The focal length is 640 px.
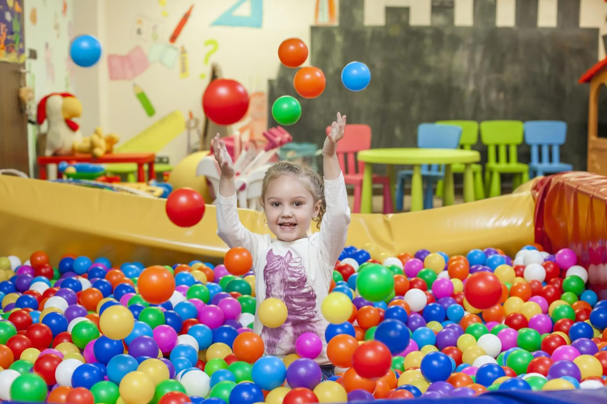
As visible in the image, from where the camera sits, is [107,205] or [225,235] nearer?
[225,235]

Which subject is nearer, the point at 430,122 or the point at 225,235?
the point at 225,235

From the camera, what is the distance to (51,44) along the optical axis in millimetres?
4383

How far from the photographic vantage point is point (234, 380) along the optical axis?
1383 millimetres

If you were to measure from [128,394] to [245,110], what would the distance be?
0.67m

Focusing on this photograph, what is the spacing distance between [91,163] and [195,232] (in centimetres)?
199

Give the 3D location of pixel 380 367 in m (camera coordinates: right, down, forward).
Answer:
(0.13, 0.28, 1.10)

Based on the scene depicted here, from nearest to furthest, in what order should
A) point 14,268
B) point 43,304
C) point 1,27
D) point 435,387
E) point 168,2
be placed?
1. point 435,387
2. point 43,304
3. point 14,268
4. point 1,27
5. point 168,2

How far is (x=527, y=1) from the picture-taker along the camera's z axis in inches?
207

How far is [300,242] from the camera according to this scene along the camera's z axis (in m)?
1.50

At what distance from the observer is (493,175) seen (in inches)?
196

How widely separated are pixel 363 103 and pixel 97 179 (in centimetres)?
233

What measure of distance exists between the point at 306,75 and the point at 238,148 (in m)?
2.26

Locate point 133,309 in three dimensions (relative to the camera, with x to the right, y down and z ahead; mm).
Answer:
(-466, 294, 1760)

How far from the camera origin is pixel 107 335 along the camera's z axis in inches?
52.2

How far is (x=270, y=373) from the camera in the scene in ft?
4.22

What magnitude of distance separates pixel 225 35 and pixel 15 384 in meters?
4.29

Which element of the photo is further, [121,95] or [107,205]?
[121,95]

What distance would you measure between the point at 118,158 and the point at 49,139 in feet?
1.39

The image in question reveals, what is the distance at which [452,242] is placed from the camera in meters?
2.46

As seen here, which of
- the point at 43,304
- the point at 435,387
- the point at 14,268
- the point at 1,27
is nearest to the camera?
the point at 435,387

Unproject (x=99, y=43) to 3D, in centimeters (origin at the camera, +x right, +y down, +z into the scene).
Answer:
(-56, -43, 176)

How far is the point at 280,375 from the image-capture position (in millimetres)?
1298
